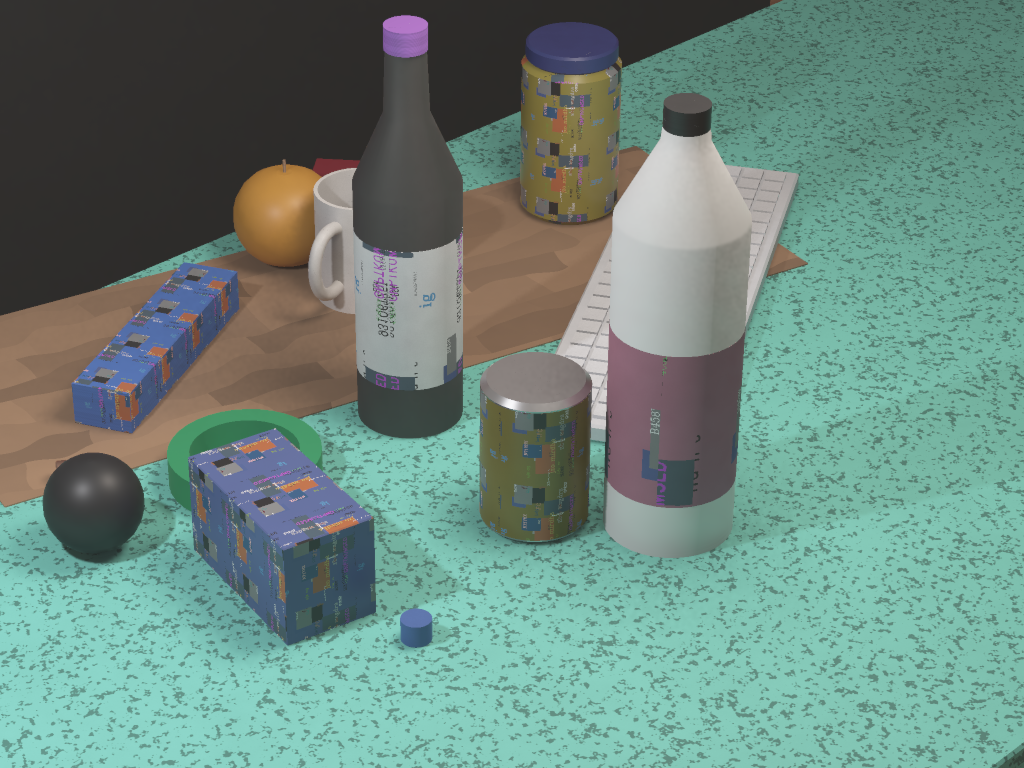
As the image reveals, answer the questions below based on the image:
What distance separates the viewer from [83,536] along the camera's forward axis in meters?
1.693

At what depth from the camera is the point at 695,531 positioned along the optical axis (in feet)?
5.648

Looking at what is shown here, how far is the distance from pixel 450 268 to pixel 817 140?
0.584 metres

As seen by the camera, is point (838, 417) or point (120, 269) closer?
point (838, 417)

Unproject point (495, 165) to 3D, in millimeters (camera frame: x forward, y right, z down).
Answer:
(2225, -14, -187)

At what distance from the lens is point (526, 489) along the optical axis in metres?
1.715

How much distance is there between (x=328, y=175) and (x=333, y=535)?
0.460m

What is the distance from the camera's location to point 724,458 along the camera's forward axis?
1.706 meters

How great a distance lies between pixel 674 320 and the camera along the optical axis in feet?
5.364

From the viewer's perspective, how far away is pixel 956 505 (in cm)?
178.6

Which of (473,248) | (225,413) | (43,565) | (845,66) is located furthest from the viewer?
(845,66)

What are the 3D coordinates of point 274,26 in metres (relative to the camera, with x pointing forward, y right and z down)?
(2.506, -0.229, -0.344)

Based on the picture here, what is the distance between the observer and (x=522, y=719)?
158.2cm

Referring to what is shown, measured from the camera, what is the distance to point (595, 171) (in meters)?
2.104

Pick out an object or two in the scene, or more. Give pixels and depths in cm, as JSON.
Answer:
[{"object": "cap", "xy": [416, 628], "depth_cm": 163.4}, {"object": "can", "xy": [535, 447], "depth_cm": 169.7}]

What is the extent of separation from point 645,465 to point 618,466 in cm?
2.4
